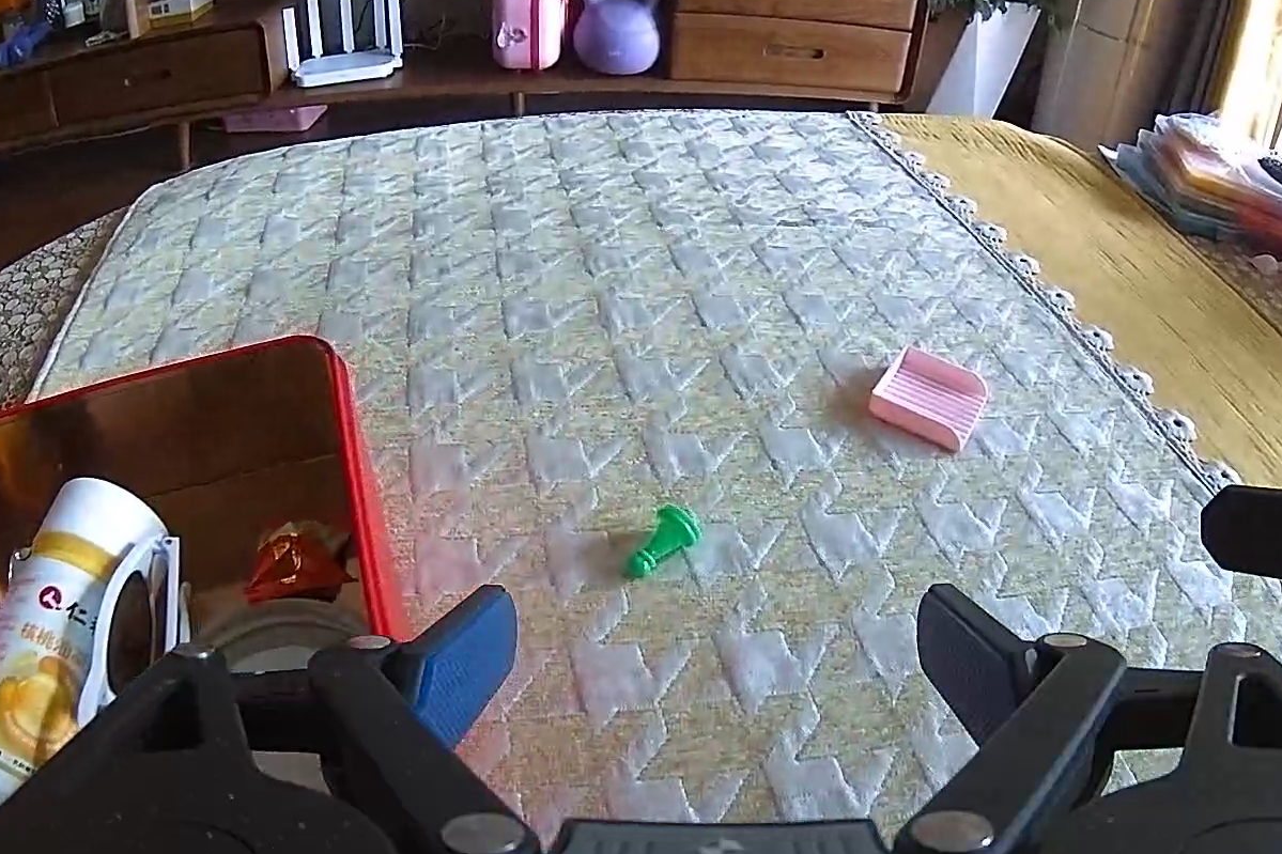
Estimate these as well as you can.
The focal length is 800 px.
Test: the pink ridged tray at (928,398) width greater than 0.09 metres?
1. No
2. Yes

1.

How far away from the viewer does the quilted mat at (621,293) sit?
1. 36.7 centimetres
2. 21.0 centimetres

1.

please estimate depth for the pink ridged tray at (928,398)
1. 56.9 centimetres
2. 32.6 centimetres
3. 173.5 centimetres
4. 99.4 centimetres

2.

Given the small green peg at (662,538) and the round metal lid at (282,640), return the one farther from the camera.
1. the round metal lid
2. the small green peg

2.

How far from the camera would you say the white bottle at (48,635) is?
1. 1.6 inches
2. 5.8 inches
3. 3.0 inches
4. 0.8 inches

2.

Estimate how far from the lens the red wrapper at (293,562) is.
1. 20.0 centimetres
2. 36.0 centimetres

1.

